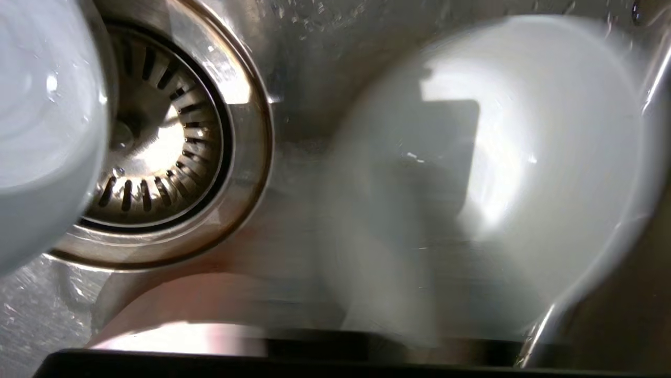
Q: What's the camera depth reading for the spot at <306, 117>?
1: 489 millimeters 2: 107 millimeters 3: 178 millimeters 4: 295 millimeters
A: 3
